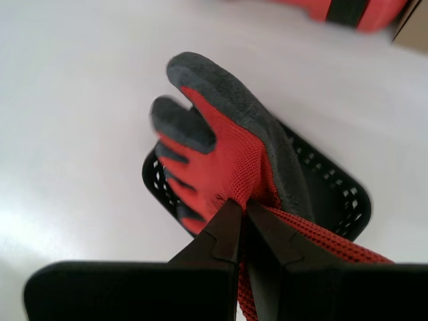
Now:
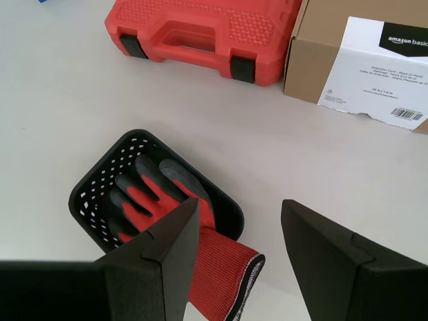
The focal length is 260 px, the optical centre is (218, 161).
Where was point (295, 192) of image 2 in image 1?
[403, 167]
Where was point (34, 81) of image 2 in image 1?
[77, 21]
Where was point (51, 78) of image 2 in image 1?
[97, 17]
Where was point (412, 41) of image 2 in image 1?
out of view
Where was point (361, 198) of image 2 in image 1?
out of view
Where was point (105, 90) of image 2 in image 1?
[162, 32]
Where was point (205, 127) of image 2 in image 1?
[287, 81]
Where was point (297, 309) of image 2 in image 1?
hidden
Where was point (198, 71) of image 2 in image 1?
[279, 11]
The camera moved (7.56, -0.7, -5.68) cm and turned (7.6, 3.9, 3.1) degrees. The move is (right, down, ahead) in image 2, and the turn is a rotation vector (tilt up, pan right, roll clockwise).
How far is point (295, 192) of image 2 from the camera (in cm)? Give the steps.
In image 1: (403, 167)
Lens distortion: small
Without the rotation = (403, 167) rotated by (-7.6, -3.9, -3.1) degrees = (380, 192)
Parallax in x = 380 - 295 = 85 px
Pixels from centre = 380 - 218 = 162 px
Depth = (focal length × move right - pixels from centre × move ahead) / parallax = (260 × 7.56 - 162 × (-5.68)) / 85 = (1965.6 - (-920.16)) / 85 = 2885.76 / 85 = 34.0 cm
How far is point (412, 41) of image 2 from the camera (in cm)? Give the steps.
In image 1: out of view, so can't triangulate
Depth ≈ 25.3 cm
